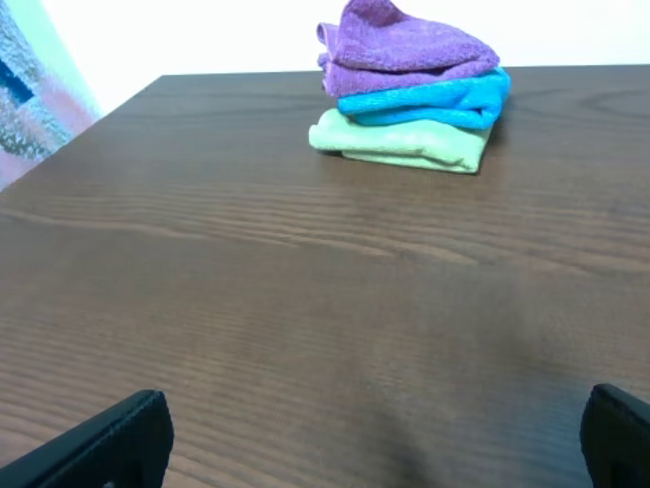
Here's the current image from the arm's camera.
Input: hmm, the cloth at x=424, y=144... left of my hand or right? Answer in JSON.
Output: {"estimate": "right"}
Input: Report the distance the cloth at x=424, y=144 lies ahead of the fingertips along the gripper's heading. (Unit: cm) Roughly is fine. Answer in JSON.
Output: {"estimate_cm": 31}
